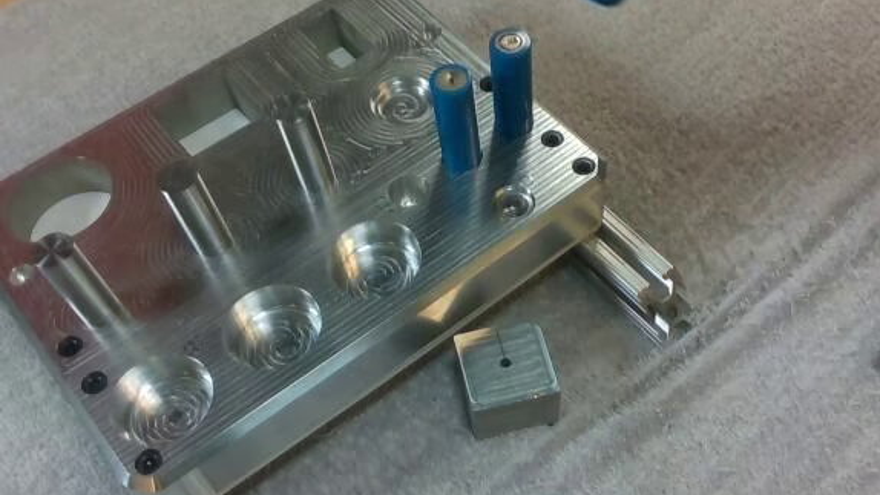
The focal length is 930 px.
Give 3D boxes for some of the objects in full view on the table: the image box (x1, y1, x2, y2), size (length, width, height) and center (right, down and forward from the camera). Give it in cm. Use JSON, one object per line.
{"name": "round metal cylinder", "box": [38, 233, 130, 328], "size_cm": [1.7, 1.5, 10.2], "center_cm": [-13.9, 3.4, 41.4]}
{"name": "round metal cylinder", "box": [158, 159, 233, 256], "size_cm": [1.7, 1.7, 10.0], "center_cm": [-9.7, 0.3, 43.2]}
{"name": "round metal cylinder", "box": [273, 93, 337, 204], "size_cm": [1.7, 1.7, 10.1], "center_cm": [-5.5, -2.5, 44.6]}
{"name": "square metal block", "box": [454, 323, 561, 438], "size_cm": [4.1, 4.0, 2.9], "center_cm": [3.1, 6.2, 41.4]}

